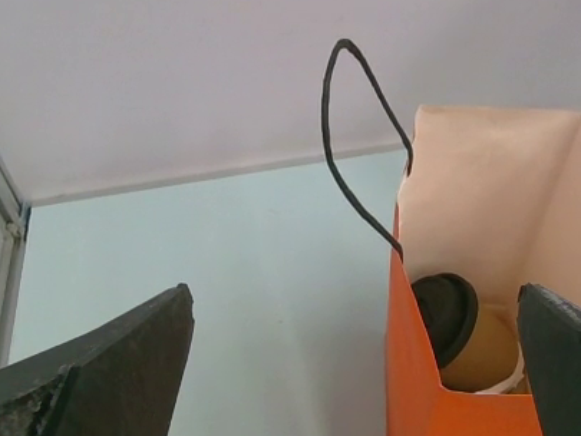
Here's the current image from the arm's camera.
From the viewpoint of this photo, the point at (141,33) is 0.622 m away.
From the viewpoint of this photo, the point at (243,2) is 0.619 m away.
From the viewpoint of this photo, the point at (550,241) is 0.408 m away.
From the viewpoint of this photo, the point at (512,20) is 0.698 m away.
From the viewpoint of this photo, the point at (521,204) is 0.413 m away.
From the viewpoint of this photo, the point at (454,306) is 0.422 m away.
